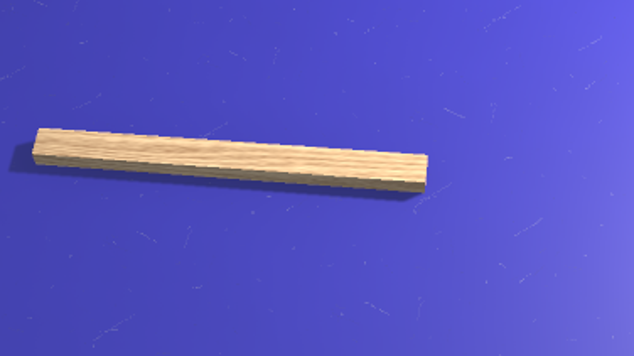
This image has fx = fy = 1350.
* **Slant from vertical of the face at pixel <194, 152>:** 90°
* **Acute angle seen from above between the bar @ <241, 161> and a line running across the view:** 7°
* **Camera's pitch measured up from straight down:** 33°
